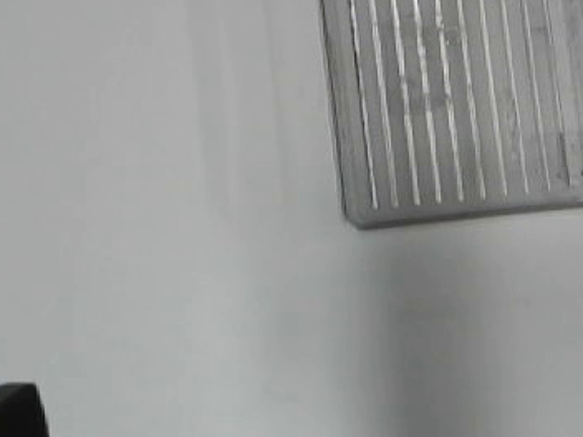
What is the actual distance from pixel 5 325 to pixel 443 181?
22.4 cm

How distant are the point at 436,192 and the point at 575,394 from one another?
0.397 ft

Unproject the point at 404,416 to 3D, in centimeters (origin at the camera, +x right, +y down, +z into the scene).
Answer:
(5.5, 9.7, 39.6)

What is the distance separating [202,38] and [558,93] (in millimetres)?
183

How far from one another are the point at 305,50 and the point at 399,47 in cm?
4.8

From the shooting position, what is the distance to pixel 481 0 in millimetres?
415

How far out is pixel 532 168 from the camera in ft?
1.322

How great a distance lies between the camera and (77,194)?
0.416m

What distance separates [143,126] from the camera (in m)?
0.418

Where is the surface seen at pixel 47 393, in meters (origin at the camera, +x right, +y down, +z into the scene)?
(-0.116, 0.084, 0.407)

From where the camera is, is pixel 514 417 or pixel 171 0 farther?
pixel 171 0

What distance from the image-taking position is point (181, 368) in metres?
0.405

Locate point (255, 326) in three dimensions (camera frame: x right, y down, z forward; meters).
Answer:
(-0.017, 0.053, 0.405)

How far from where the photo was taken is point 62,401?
16.00 inches

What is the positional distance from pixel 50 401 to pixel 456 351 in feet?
0.646

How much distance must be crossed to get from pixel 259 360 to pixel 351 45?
16.5cm

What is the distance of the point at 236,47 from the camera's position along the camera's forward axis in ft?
1.376

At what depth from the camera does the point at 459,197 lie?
1.324ft

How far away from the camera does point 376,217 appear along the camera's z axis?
1.331 ft
